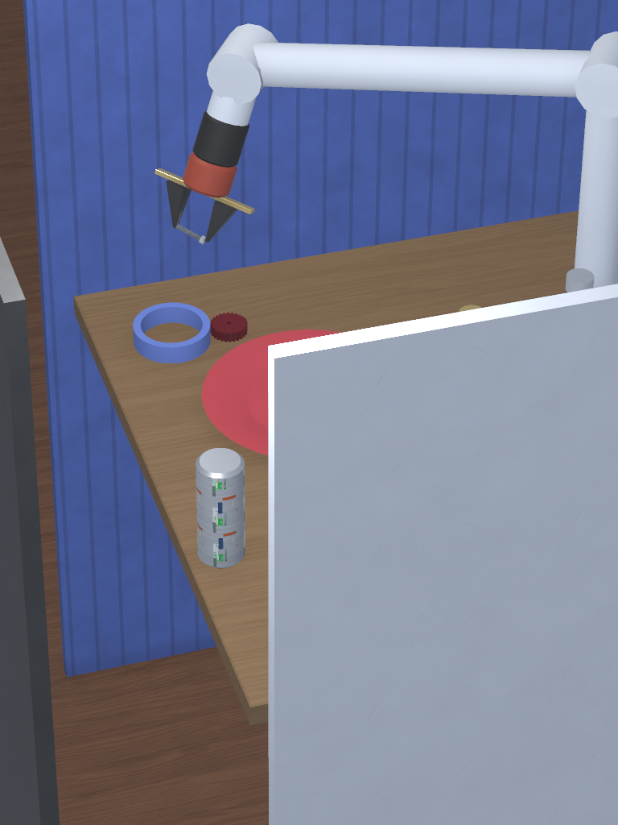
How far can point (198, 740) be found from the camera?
13.053ft

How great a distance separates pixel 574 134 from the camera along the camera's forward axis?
3.782 meters

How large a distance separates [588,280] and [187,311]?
62.6cm

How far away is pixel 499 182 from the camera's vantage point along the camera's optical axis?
3791 mm

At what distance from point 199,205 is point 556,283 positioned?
0.485m

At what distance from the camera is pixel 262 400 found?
333.6cm

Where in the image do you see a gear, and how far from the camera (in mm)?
[228, 327], 3439 mm

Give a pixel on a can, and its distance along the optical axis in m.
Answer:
[220, 507], 3.040 m

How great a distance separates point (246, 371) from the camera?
3.373m

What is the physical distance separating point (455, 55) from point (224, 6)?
401 mm

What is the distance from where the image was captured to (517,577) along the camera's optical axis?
9.054 feet

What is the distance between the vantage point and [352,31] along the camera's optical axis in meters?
3.577

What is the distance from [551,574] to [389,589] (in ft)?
0.562

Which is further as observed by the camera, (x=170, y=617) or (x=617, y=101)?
(x=170, y=617)

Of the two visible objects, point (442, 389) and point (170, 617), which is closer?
point (442, 389)

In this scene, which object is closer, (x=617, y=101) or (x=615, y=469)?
(x=615, y=469)

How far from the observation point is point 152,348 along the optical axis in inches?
133.60

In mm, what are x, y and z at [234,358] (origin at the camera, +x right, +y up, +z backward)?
(-90, 66, -3388)

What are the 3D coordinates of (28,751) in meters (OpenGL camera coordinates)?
(-0.291, -0.351, -2.906)
